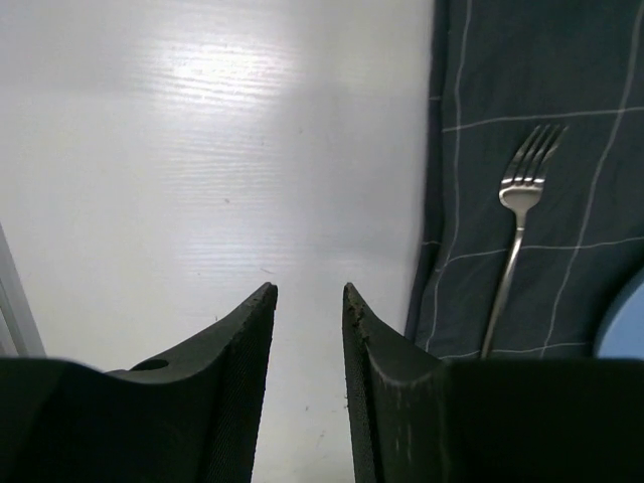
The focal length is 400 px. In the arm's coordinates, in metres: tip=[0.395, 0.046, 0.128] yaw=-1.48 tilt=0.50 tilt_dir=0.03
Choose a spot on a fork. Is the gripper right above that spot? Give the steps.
Fork: pixel (518, 231)
Spot straight below the gripper: (308, 204)
Offset right in the image ≈ 0.136 m
Offset up in the image ≈ -0.016 m
Image right, in the arm's axes = (cos(yaw), sin(yaw)) = (cos(-1.48), sin(-1.48)) = (0.091, -0.996)
Image up, in the arm's axes = (-sin(yaw), cos(yaw)) = (0.996, 0.091)
Move = offset right * image right + offset up * image up = 0.136 * (0.091, -0.996) + (-0.016) * (0.996, 0.091) = (-0.004, -0.137) m
Goal = tip + move = (0.395, 0.046) + (-0.004, -0.137) = (0.391, -0.091) m
Length of the move = sqrt((-0.004)^2 + (-0.137)^2) = 0.137 m
Lined up (within 0.02 m)? 0.137 >= 0.02, so no
